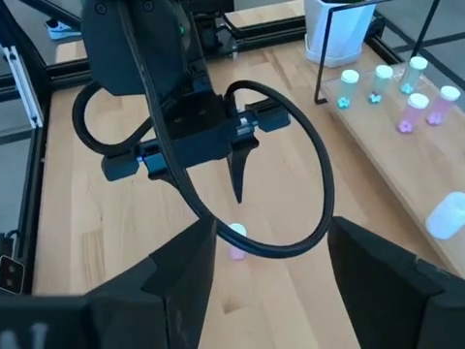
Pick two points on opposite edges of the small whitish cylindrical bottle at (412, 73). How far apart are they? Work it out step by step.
True span ≈ 6.3 cm
Edge pixels: (404, 92), (421, 57)
Span in pixels = sqrt((421 - 404)^2 + (92 - 57)^2) = 39 px
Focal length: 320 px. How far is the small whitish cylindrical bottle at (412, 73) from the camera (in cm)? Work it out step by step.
Distance = focal length * true span / span in pixels = 320 * 6.3 / 39 = 51.7 cm
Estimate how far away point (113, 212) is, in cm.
48.5
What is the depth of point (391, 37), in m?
2.319
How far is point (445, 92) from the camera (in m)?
0.469
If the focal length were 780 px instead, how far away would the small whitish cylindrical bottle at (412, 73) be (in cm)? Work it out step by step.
Distance = focal length * true span / span in pixels = 780 * 6.3 / 39 = 126.0 cm
